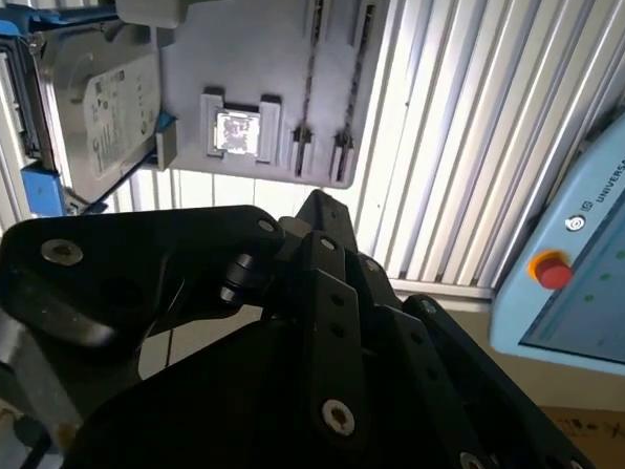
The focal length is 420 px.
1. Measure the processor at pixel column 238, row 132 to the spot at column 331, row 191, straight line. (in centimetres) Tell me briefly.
About 10 cm.
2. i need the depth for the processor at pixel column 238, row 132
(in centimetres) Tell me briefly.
About 34 cm from the camera.
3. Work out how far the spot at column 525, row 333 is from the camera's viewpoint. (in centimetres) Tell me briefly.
44 cm, roughly.
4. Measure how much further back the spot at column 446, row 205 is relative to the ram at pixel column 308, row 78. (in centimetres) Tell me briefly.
Estimated 7 cm.
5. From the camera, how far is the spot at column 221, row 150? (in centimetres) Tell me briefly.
35 cm or so.
